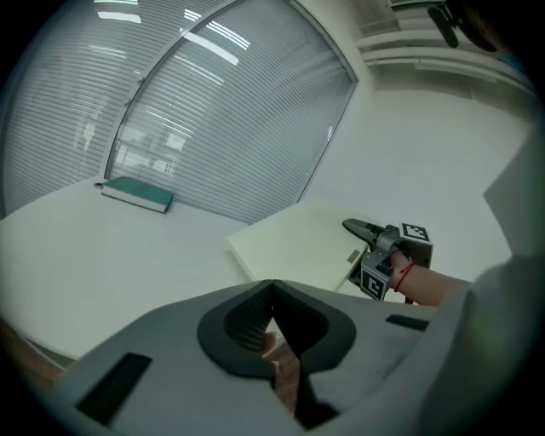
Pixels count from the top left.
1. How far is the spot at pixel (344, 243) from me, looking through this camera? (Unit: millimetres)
241 millimetres.
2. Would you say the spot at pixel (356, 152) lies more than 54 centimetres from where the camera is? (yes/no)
Yes.
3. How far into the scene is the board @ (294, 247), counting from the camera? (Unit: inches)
10.3 inches.
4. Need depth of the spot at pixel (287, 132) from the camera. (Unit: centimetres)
67.5 centimetres.
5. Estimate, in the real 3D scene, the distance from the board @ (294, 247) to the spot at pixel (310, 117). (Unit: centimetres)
86.7 centimetres.
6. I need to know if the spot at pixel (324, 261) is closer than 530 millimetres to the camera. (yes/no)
Yes.
